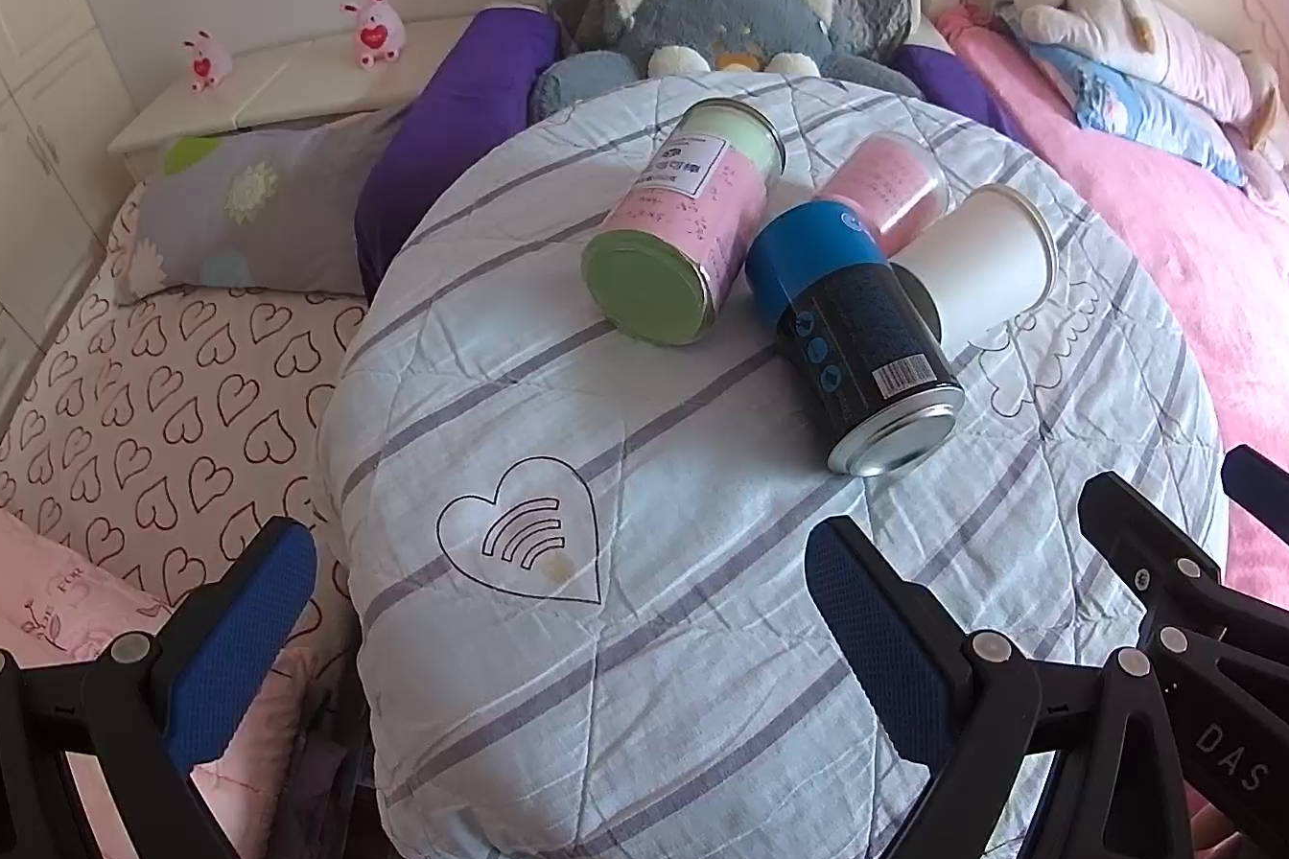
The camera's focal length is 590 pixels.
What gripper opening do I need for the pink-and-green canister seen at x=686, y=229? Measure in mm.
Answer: I'd estimate 60 millimetres.
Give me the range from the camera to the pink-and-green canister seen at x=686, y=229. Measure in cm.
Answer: It's roughly 24 centimetres from the lens.
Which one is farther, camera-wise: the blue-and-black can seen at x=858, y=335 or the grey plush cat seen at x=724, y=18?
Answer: The grey plush cat, it's more distant.
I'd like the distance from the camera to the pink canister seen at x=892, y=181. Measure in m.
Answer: Estimated at 0.27 metres.
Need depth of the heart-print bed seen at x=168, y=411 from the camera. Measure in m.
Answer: I'd say 0.83 metres.
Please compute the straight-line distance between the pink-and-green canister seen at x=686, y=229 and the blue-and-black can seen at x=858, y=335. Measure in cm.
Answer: I get 8 centimetres.
